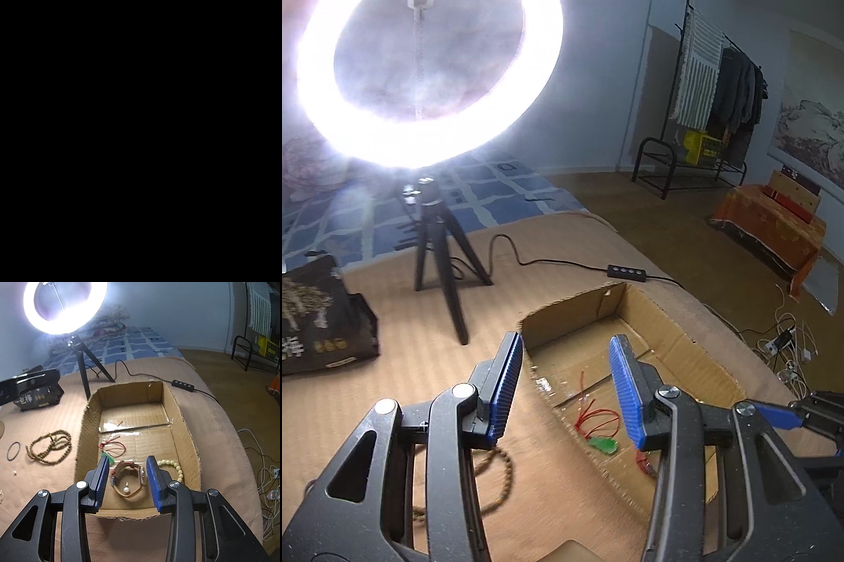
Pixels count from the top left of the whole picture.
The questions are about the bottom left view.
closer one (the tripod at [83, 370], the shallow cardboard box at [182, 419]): the shallow cardboard box
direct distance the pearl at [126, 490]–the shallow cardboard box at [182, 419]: 148mm
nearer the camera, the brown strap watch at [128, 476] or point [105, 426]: the brown strap watch at [128, 476]
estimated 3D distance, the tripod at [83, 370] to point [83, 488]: 352mm
